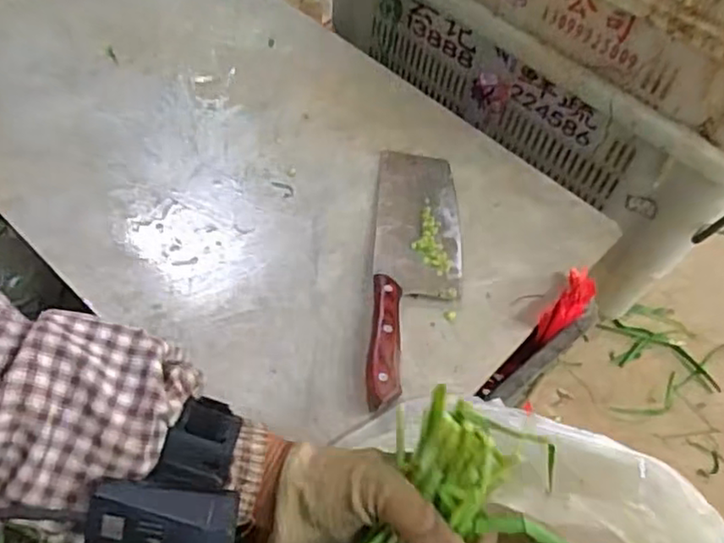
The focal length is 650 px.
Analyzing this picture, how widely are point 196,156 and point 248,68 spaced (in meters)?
0.152

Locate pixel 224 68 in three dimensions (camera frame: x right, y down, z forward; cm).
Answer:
(-15.4, -22.8, 73.3)

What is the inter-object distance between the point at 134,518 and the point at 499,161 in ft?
1.660

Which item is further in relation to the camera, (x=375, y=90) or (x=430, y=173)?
(x=375, y=90)

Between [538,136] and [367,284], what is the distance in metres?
0.371

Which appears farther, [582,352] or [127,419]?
[582,352]

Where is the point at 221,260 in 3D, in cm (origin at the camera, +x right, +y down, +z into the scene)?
(-12.3, -1.0, 57.2)

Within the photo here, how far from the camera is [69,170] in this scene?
2.020 ft

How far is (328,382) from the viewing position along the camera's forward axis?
507 mm

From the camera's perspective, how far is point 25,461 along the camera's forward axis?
1.027 ft

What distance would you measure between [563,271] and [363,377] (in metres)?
0.224

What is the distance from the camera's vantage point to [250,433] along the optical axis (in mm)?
366

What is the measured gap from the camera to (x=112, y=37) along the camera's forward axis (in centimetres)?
75.0

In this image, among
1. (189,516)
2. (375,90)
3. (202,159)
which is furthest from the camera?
(375,90)

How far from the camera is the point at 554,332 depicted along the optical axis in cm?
55.4

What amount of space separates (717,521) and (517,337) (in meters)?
0.220

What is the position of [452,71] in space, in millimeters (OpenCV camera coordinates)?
(117, -259, 844)

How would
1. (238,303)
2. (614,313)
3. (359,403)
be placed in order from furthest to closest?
(614,313), (238,303), (359,403)

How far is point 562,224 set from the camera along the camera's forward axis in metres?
0.641

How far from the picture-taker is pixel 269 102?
69.4 centimetres

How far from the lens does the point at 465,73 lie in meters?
0.833

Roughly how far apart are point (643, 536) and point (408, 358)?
0.207 meters

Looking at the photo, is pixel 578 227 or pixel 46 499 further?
pixel 578 227
